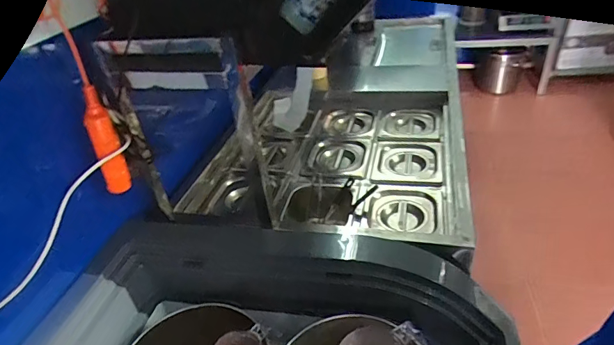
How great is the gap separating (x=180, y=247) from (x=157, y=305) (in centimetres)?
10.7

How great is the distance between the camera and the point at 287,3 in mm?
588

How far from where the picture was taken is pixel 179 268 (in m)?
0.70

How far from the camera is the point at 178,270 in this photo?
702 mm

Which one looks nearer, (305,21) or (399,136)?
(305,21)

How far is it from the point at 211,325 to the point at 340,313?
0.693 feet

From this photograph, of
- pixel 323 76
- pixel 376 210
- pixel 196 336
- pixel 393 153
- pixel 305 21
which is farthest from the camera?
pixel 323 76

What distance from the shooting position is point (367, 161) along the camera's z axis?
107.2 centimetres

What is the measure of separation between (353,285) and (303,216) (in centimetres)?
35.2

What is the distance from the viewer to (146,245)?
0.70m

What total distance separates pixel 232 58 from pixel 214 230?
1.019 feet

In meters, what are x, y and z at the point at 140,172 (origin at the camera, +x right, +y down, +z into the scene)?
(-0.285, 0.001, 0.704)

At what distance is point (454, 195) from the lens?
0.86m

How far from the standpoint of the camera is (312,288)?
0.65 metres

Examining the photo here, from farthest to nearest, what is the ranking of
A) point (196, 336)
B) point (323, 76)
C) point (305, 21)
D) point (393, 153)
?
point (323, 76), point (393, 153), point (196, 336), point (305, 21)

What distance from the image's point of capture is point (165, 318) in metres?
0.67

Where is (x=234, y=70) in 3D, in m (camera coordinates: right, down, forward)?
(-0.105, -0.147, 0.594)

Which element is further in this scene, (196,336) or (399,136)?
(399,136)

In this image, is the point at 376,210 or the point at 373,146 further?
the point at 373,146

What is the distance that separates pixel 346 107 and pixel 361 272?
0.87 metres

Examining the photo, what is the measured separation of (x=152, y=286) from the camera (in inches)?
27.76

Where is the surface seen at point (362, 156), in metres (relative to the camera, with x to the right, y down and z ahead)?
(0.144, -0.042, 1.069)

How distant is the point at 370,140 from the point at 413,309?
537mm
